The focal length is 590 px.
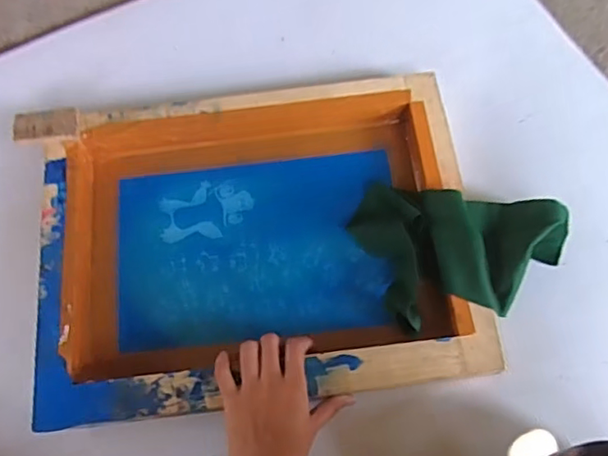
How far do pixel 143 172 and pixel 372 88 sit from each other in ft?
0.85

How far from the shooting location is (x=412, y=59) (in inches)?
27.11

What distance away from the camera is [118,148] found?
0.62 meters

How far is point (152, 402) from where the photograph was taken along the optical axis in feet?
1.69

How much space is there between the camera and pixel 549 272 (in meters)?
0.58

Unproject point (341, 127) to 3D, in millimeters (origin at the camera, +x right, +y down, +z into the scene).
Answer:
(41, -109, 642)

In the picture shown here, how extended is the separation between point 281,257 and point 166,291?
117 millimetres

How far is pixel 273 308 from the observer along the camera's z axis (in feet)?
1.86

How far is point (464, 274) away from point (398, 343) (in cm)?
9.4

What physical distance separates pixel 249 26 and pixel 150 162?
8.35 inches

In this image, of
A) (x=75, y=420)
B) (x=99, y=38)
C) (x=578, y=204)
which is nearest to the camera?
(x=75, y=420)

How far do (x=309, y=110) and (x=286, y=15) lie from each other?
0.15 m

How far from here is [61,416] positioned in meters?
0.51

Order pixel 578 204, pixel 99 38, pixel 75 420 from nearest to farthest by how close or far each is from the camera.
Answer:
pixel 75 420 < pixel 578 204 < pixel 99 38

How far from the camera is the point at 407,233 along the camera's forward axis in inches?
22.42

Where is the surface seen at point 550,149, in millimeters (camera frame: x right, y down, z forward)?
(261, -83, 629)

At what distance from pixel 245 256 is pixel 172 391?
0.15m

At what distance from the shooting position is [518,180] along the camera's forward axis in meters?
0.63

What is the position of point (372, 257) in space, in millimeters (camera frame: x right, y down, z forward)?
(68, 29, 592)

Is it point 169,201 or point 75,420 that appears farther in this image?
point 169,201

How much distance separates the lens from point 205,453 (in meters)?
0.54

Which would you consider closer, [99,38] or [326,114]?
[326,114]

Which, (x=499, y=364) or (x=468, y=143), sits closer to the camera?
(x=499, y=364)
